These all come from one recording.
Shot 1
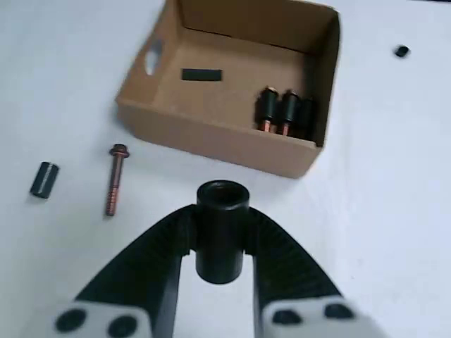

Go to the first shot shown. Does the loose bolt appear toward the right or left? left
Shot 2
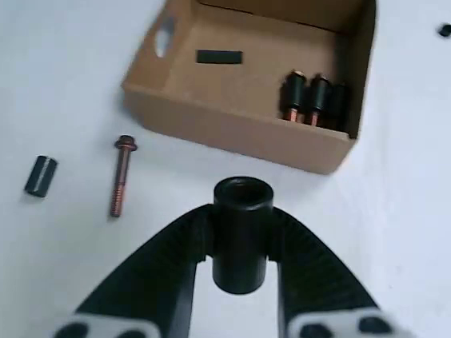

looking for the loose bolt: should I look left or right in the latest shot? left
